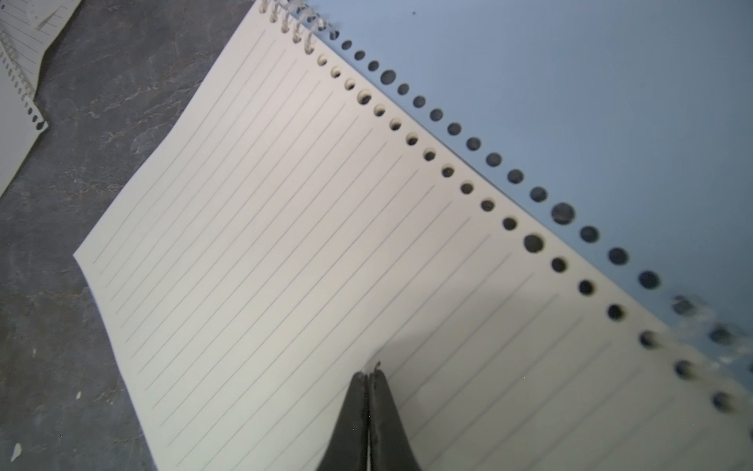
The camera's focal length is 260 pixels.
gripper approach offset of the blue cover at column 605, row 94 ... 3.2 centimetres.
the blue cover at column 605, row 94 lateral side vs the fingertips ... Right.
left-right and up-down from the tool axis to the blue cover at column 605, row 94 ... Right: 7.5 centimetres, up: 8.8 centimetres.
